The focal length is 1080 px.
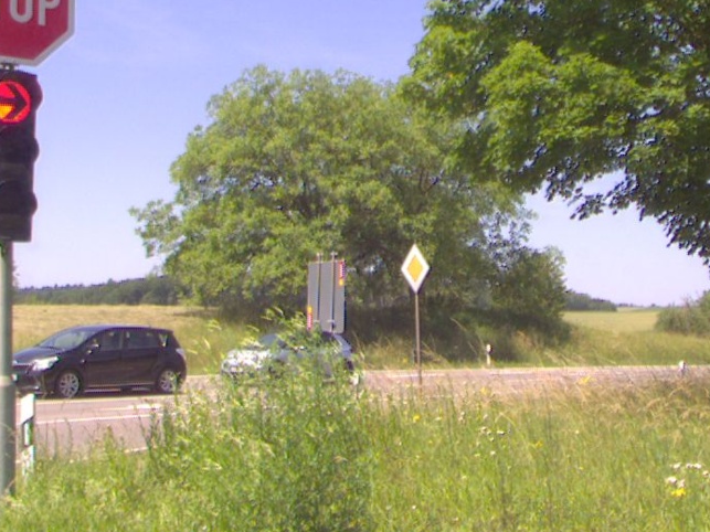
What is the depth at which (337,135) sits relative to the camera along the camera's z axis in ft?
166

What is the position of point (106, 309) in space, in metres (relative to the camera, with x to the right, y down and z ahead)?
(-11.67, 2.01, 51.37)

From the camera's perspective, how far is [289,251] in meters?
46.6

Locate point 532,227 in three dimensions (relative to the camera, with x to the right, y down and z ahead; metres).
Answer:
(9.85, -2.00, 59.76)

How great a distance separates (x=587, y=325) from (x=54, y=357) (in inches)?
1820

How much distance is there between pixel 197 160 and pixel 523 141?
39102 mm

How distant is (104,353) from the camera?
24.6 metres

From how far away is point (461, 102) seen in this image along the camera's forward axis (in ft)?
52.4

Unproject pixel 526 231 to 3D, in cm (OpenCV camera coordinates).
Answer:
(943, -180, 5943)

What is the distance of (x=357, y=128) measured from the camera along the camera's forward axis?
51.1 meters

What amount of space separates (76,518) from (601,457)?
383 centimetres

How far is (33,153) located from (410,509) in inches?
137

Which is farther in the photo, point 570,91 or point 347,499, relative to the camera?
point 570,91

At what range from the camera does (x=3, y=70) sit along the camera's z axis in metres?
7.58

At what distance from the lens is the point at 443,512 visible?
6.82 metres

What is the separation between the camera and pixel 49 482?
8940 millimetres

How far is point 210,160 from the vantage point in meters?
50.8

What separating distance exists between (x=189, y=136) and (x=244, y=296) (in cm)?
821

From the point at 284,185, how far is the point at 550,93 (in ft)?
117

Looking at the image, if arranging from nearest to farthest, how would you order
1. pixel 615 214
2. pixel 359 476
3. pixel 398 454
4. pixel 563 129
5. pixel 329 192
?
pixel 359 476, pixel 398 454, pixel 563 129, pixel 615 214, pixel 329 192

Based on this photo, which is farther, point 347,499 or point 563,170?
point 563,170

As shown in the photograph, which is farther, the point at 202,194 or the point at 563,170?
the point at 202,194

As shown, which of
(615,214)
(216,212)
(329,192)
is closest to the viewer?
(615,214)
